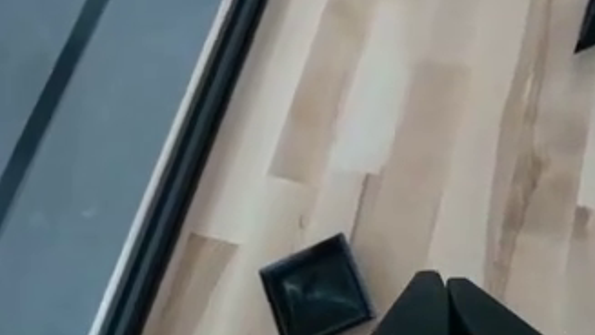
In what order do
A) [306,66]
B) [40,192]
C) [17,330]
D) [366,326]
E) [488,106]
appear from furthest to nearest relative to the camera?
1. [40,192]
2. [17,330]
3. [306,66]
4. [488,106]
5. [366,326]

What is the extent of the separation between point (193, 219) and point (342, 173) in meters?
0.116

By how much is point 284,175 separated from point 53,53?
1.623 meters

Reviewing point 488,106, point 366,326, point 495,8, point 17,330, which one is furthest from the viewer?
point 17,330

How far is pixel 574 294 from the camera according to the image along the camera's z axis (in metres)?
0.336

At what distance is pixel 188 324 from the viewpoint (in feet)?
1.374

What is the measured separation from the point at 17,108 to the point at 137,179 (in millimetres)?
504

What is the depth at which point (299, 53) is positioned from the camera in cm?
48.1

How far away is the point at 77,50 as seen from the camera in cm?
184.4

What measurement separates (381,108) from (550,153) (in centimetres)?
12.7

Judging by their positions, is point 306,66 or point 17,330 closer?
point 306,66

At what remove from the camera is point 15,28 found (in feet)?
6.479

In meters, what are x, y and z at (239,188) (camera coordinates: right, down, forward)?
(-0.041, 0.016, 0.449)

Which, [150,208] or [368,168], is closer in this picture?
[368,168]

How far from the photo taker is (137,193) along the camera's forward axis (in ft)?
5.106

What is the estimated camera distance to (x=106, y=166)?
5.350 feet

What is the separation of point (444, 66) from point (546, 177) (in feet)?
0.378

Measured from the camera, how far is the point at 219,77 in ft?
1.562

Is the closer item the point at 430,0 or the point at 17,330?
the point at 430,0

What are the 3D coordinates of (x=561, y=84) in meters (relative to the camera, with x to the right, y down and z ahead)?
(0.185, -0.059, 0.392)

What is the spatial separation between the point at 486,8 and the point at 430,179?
145 mm

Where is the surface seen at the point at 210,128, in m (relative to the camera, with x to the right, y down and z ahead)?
(-0.064, -0.029, 0.473)

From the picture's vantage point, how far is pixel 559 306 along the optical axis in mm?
336
